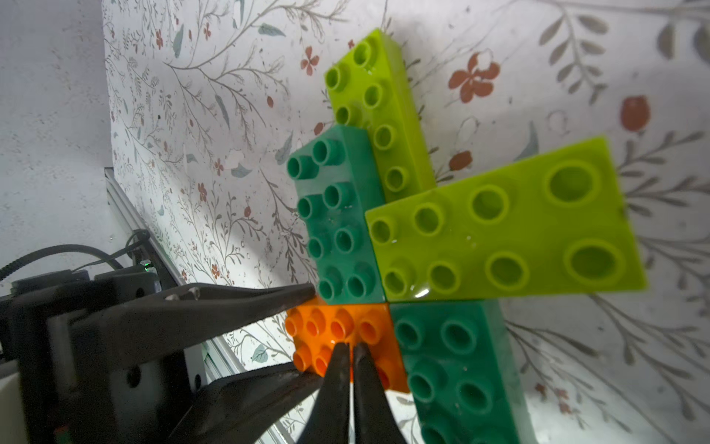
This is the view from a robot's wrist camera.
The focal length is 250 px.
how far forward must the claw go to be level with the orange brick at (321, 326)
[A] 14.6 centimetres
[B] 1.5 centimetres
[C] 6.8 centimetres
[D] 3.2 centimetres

[B]

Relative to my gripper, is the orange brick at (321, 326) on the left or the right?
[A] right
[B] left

[B]

